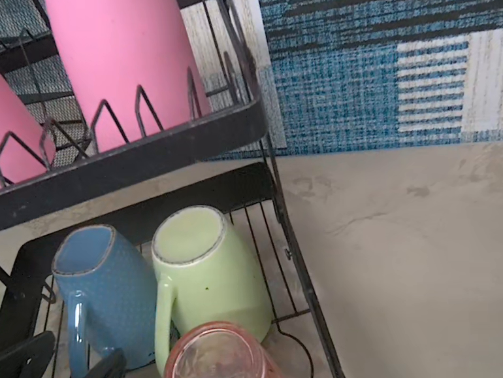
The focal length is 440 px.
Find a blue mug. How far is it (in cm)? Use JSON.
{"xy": [106, 280], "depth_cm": 34.6}
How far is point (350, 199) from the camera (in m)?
0.49
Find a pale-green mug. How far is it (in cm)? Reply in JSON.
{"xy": [210, 284], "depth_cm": 31.8}
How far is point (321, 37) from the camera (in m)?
0.49
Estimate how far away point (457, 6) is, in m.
0.44
